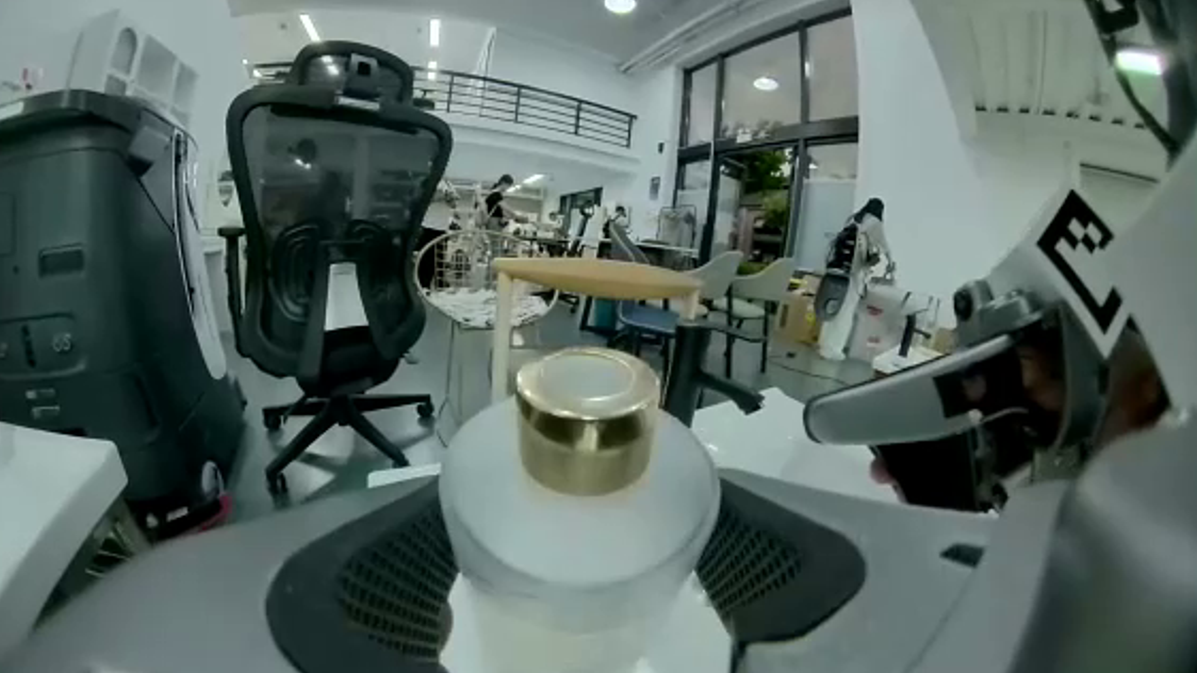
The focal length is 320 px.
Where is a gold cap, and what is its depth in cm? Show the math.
Location: (588, 403)
Endpoints: (520, 421), (654, 421)
Size in the image = 654 - 520 = 134 px
Physical size ~ 2.4 cm
Distance from the camera = focal length * physical size / size in the image = 320 * 2.4 / 134 = 5.7 cm
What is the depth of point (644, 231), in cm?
618.5
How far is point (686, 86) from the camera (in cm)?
543.0
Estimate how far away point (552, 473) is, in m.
0.056
